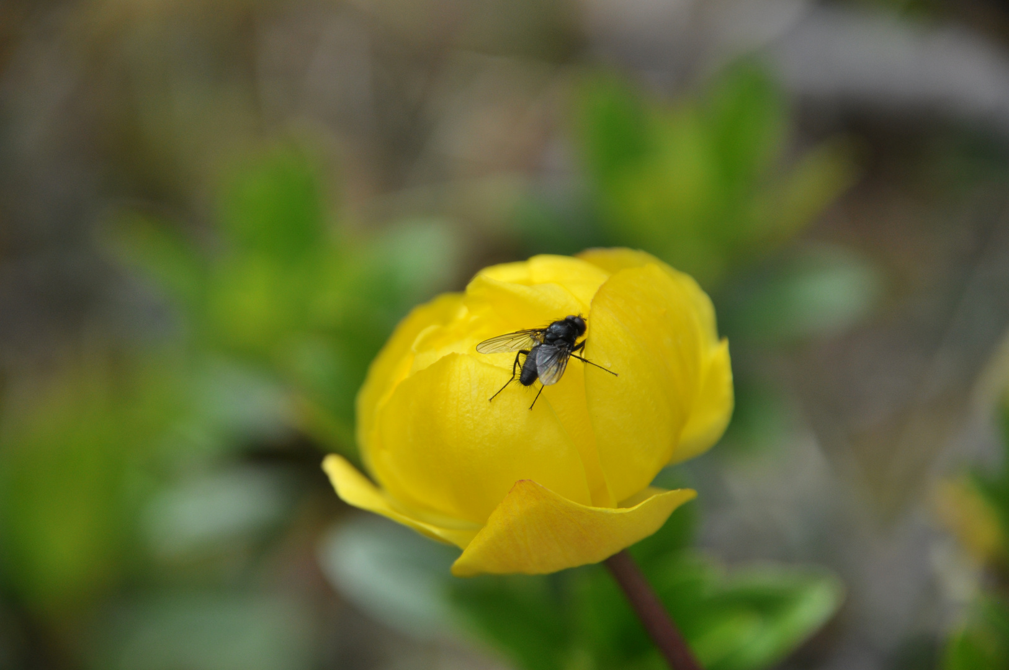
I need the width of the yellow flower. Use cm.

3.2 cm

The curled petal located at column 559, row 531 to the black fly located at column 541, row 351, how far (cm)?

1.5 cm

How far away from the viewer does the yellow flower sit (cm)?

8.0 cm

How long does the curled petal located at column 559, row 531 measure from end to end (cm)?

1.8 cm

